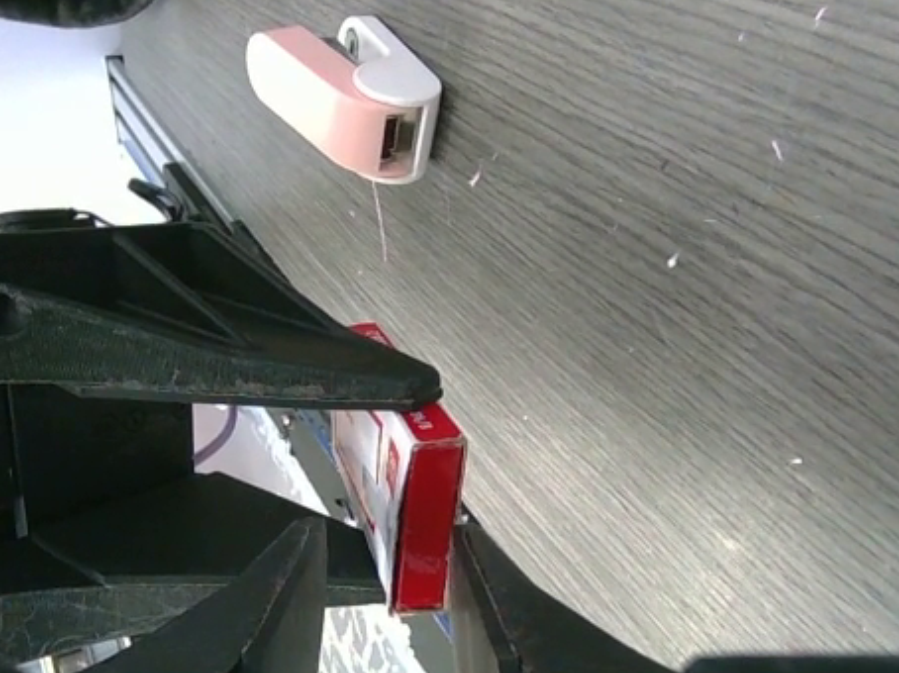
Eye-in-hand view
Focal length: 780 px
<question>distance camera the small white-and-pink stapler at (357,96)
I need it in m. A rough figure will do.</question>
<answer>About 0.22 m</answer>
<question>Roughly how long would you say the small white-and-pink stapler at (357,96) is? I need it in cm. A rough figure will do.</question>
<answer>About 6 cm</answer>
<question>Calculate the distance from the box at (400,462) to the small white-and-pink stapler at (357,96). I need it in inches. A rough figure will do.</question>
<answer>About 5 in</answer>
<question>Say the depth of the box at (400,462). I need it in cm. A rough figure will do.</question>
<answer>About 15 cm</answer>
